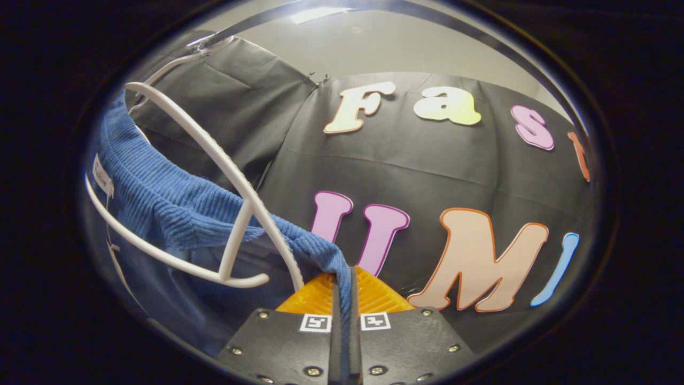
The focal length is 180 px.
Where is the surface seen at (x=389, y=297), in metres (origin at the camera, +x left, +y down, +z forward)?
(-0.028, 0.069, 0.083)

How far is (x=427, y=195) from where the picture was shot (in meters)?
0.392

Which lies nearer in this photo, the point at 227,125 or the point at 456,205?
the point at 456,205

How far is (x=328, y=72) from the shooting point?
900mm

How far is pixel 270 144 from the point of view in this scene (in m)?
0.703

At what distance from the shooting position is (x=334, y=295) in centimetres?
9.1

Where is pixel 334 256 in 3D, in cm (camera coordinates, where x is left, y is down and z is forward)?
(0.7, 5.3, 12.6)

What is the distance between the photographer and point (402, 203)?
42.0 centimetres

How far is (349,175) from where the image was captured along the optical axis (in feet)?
1.738

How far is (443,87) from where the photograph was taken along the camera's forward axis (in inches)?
18.32

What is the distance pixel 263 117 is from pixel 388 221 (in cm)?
75.5

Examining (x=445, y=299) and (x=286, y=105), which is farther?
(x=286, y=105)

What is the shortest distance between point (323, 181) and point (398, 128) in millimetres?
329

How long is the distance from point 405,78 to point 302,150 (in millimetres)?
635

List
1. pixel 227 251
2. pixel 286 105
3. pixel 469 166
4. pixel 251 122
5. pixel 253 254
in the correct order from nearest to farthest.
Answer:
pixel 227 251 < pixel 253 254 < pixel 469 166 < pixel 251 122 < pixel 286 105

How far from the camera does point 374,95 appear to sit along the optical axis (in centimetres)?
60.0

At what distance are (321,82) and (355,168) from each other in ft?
2.869
